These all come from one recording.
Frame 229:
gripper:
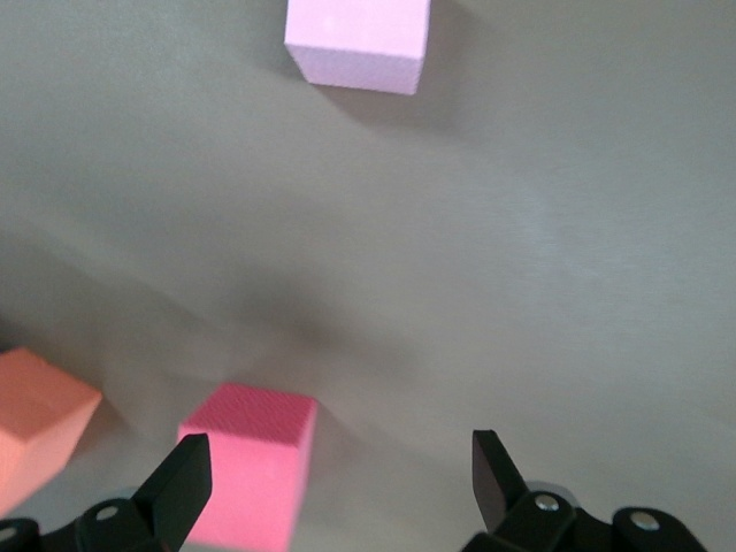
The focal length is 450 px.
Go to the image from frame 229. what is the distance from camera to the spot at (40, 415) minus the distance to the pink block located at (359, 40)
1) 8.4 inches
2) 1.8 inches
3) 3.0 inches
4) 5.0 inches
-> 2
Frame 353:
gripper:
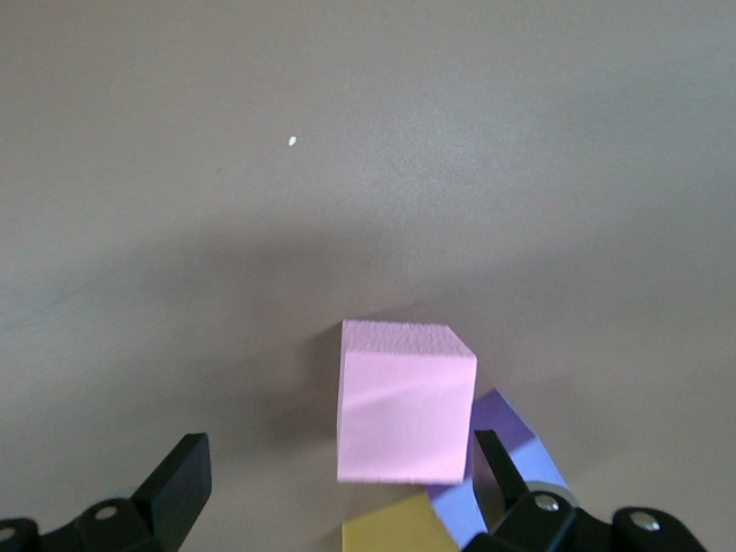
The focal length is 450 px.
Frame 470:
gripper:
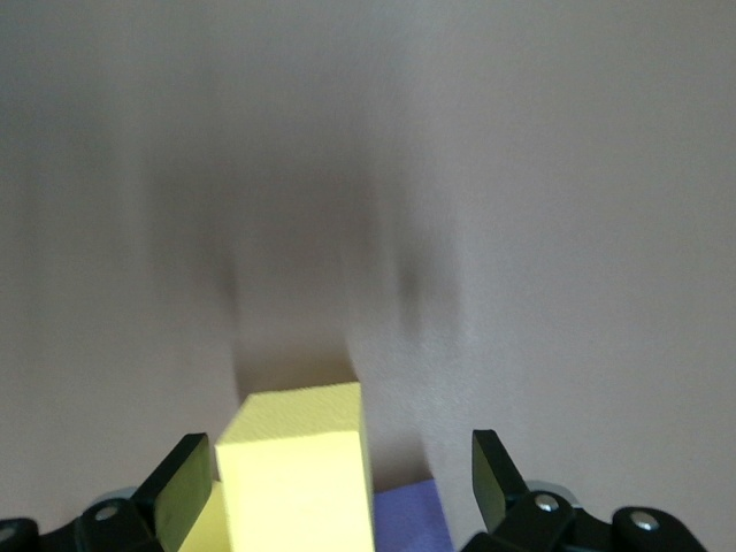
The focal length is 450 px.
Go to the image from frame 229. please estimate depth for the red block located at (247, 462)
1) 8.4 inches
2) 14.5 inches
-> 1
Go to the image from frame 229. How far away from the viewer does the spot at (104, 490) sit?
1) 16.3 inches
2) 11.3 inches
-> 2
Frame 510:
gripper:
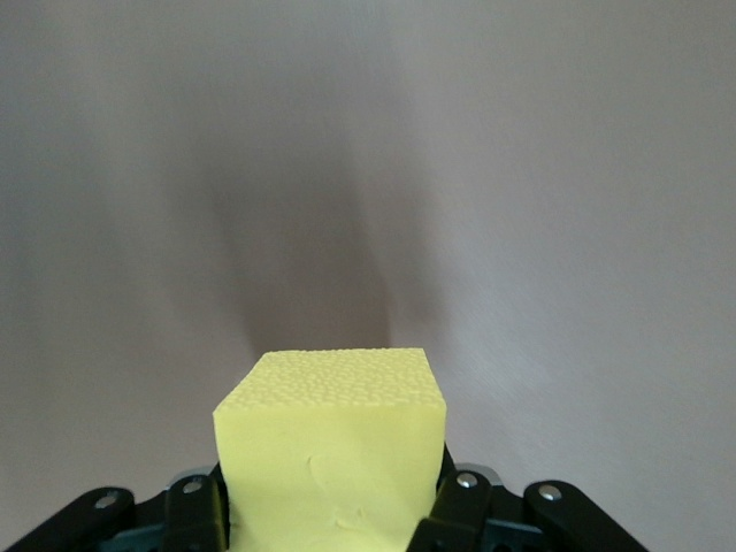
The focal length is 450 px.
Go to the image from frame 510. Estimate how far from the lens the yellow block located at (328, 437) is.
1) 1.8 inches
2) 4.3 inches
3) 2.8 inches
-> 2
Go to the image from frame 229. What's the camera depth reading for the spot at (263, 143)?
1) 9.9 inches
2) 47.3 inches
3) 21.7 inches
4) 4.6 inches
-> 1
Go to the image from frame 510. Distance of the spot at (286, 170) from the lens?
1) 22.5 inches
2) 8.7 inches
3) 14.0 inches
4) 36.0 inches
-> 2
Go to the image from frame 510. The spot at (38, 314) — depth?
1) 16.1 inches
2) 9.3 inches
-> 2
